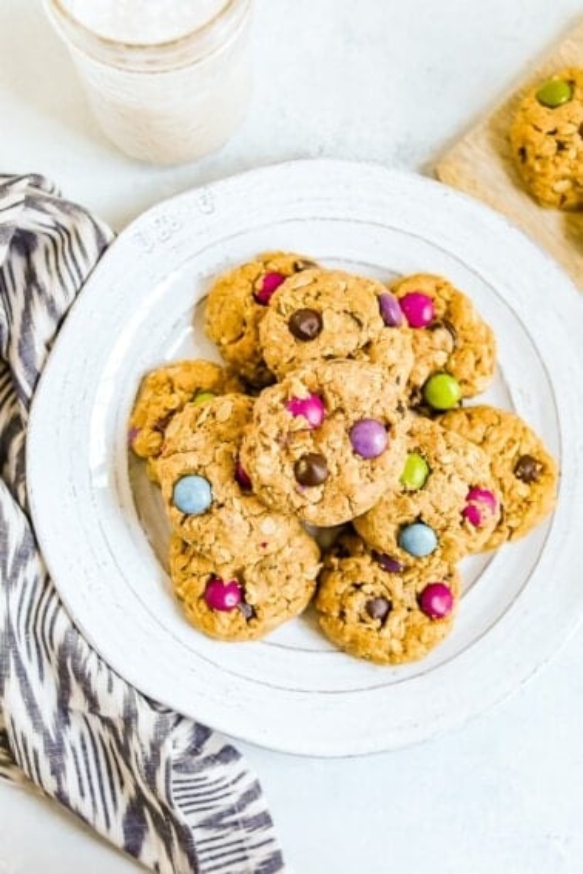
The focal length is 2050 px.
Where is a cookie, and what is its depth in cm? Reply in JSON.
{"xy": [326, 441], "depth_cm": 74.7}
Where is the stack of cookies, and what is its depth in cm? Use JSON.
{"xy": [336, 457], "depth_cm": 74.6}
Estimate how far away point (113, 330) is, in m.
0.820
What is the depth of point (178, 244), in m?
0.824
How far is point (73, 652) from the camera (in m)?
0.802
